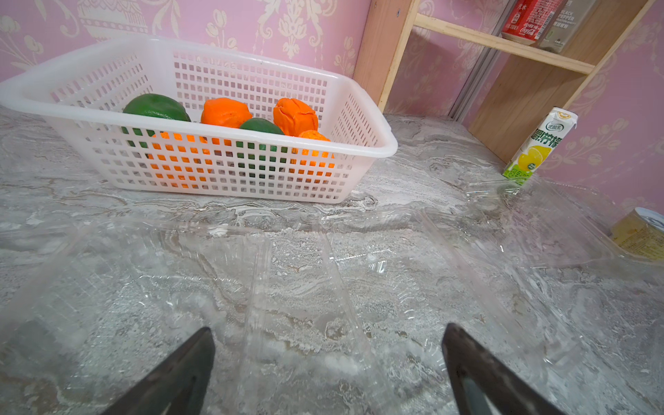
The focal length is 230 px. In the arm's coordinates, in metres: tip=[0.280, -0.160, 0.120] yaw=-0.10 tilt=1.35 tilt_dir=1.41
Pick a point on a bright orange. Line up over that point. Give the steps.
Bright orange: at (296, 118)
Spot straight below the gripper: (293, 406)
Offset right in the picture ≈ -0.041 m
Offset up in the picture ≈ 0.319 m
Picture right, in the arm's axes = (cos(yaw), sin(yaw)) = (cos(-0.10), sin(-0.10)) = (0.995, -0.100)
Picture up, in the arm's axes = (-sin(yaw), cos(yaw)) = (0.100, 0.995)
Move = offset right × picture right + offset up × picture up = -0.041 × (0.995, -0.100) + 0.319 × (0.100, 0.995) = (-0.009, 0.322) m
New position = tip + move = (0.280, -0.160) + (-0.009, 0.322) = (0.271, 0.162) m
Length of the move = √((-0.009)² + 0.322²) = 0.322 m
Already lined up (within 0.02 m)? 0.322 ≥ 0.02, so no
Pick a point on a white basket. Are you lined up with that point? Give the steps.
White basket: at (79, 88)
Spot straight below the gripper: (293, 406)
Offset right in the picture ≈ -0.253 m
Offset up in the picture ≈ 0.212 m
Picture right, in the arm's axes = (cos(yaw), sin(yaw)) = (cos(-0.10), sin(-0.10)) = (0.995, -0.100)
Picture up, in the arm's axes = (-sin(yaw), cos(yaw)) = (0.100, 0.995)
Move = offset right × picture right + offset up × picture up = -0.253 × (0.995, -0.100) + 0.212 × (0.100, 0.995) = (-0.231, 0.236) m
New position = tip + move = (0.280, -0.160) + (-0.231, 0.236) = (0.049, 0.076) m
Length of the move = √((-0.231)² + 0.236²) = 0.330 m
Lined up (within 0.02 m)? 0.330 ≥ 0.02, so no
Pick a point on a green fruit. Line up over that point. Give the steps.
Green fruit: at (157, 105)
Spot straight below the gripper: (293, 406)
Offset right in the picture ≈ -0.196 m
Offset up in the picture ≈ 0.237 m
Picture right, in the arm's axes = (cos(yaw), sin(yaw)) = (cos(-0.10), sin(-0.10)) = (0.995, -0.100)
Picture up, in the arm's axes = (-sin(yaw), cos(yaw)) = (0.100, 0.995)
Move = offset right × picture right + offset up × picture up = -0.196 × (0.995, -0.100) + 0.237 × (0.100, 0.995) = (-0.171, 0.255) m
New position = tip + move = (0.280, -0.160) + (-0.171, 0.255) = (0.109, 0.095) m
Length of the move = √((-0.171)² + 0.255²) = 0.307 m
Already lined up (within 0.02 m)? 0.307 ≥ 0.02, so no
